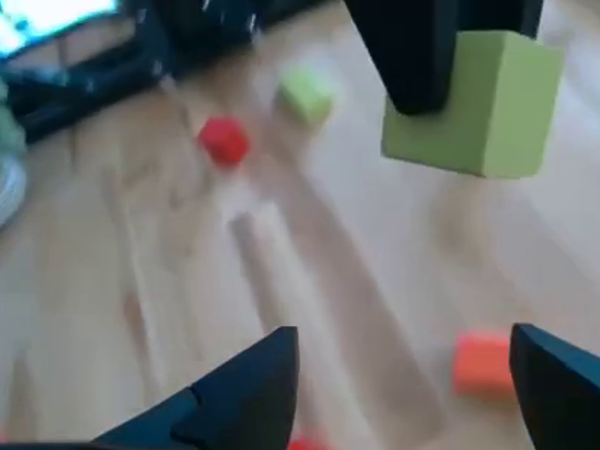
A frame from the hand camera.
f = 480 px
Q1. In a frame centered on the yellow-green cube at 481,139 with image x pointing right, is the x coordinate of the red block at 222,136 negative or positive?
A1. negative

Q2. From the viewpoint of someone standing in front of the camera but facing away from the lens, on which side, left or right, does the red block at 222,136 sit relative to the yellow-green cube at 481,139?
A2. left

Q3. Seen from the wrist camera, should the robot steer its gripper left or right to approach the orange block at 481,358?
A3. right

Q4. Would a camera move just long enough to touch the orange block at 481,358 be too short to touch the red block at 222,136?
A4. yes

